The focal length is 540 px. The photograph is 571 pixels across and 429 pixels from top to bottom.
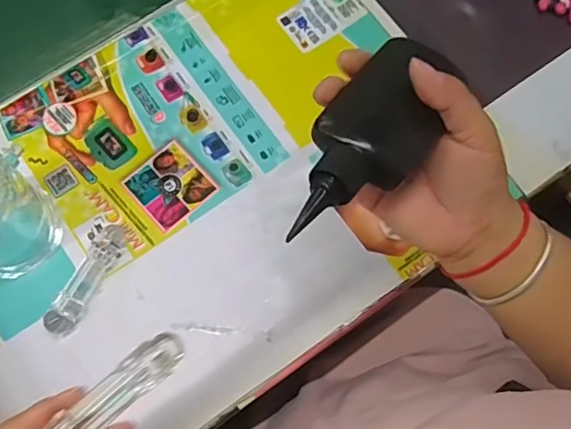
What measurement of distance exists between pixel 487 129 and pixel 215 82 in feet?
0.872

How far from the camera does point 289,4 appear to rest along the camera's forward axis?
523 mm

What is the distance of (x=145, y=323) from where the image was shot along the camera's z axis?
0.429 meters

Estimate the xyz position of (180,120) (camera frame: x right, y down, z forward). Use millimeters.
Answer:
(-94, -79, 481)

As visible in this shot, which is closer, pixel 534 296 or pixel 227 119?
pixel 534 296

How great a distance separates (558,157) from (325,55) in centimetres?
22.3

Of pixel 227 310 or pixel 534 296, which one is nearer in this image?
pixel 534 296

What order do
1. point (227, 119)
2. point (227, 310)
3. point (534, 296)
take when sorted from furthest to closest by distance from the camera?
point (227, 119) → point (227, 310) → point (534, 296)

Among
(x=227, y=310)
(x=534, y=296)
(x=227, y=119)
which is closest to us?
(x=534, y=296)

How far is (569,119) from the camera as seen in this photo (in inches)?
19.54

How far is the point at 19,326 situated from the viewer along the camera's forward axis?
16.50 inches

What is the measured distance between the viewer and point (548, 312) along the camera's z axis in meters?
0.338

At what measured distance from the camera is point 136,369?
10.59 inches

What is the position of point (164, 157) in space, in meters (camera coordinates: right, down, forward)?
(-0.106, -0.046, 0.470)

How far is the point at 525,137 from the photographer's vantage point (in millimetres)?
505

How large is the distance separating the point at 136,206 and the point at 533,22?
1.299 feet

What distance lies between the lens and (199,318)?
436 millimetres

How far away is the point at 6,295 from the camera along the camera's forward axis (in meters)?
0.428

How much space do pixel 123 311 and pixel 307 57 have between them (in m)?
0.277

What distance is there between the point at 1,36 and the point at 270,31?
0.904 ft

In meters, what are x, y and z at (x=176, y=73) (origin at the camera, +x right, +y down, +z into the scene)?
(-0.099, -0.123, 0.493)

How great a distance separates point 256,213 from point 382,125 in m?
0.188
